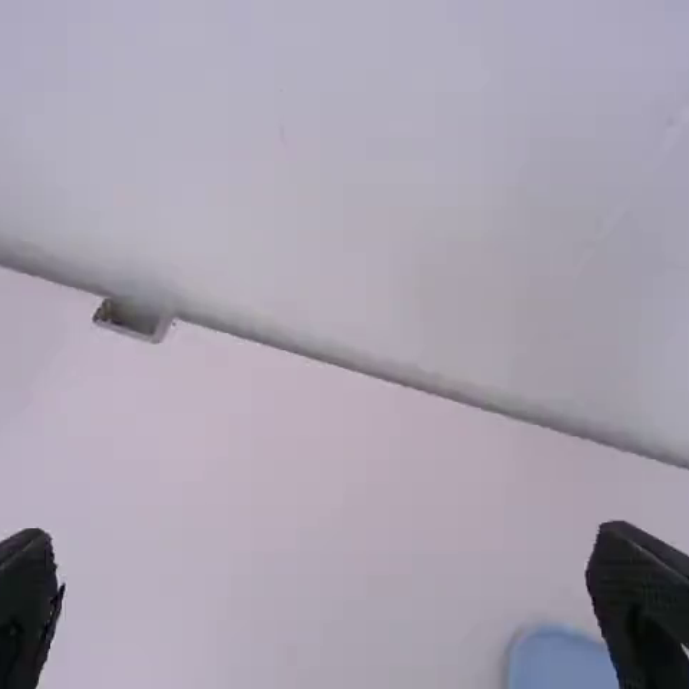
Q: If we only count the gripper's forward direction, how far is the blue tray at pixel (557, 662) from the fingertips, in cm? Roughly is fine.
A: 18 cm
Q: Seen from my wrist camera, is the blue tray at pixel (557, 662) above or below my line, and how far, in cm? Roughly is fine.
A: 28 cm down
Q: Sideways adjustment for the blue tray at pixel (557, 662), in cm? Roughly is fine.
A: 16 cm right
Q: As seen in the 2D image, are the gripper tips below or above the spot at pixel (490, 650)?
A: above
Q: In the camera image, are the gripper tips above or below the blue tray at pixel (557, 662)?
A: above
